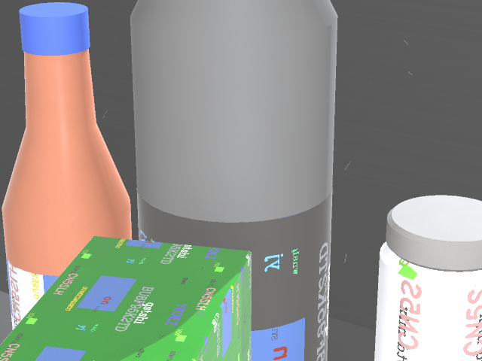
- depth of point (425, 298): 0.485 m
- point (431, 191) vs point (457, 274) closest: point (457, 274)
- the bottle at (58, 159) range from camera: 0.481 m
- depth of point (145, 221): 0.472 m
- nearer to lens (point (136, 231) / point (274, 10)): point (274, 10)
